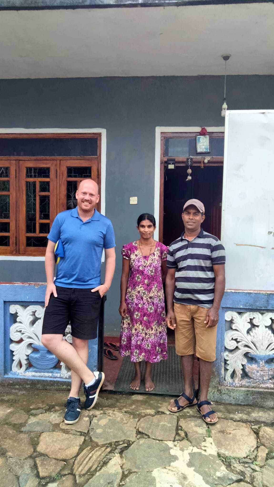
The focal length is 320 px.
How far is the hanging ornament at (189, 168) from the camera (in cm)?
422.7
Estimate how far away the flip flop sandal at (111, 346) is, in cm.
402.0
